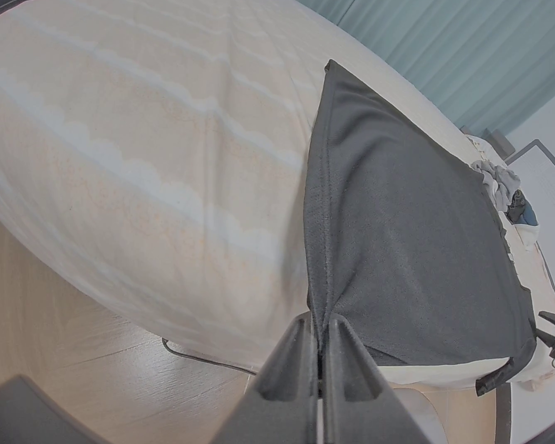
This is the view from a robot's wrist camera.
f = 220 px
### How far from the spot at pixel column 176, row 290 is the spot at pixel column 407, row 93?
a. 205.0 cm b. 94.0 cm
b.

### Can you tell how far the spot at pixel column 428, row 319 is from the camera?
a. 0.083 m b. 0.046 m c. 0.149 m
c.

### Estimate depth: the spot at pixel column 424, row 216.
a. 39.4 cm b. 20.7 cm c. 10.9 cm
b.

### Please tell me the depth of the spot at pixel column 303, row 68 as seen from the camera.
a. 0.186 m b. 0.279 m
b.

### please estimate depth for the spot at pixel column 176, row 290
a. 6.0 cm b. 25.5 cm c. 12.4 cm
c.

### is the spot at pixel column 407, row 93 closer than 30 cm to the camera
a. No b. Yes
a.

